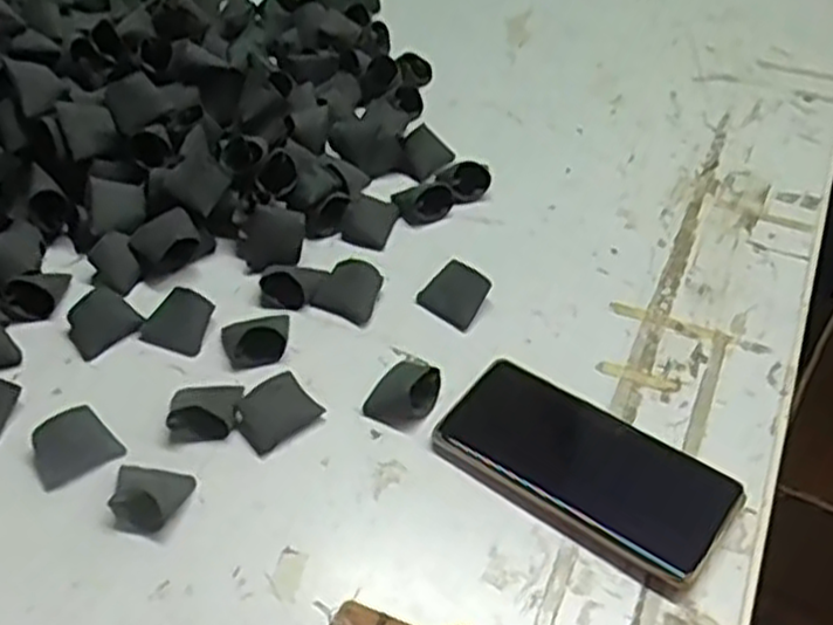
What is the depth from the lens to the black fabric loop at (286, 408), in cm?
52.2
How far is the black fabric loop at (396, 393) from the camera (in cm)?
52.9
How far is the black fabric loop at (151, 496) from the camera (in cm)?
47.8
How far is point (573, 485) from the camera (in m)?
0.490
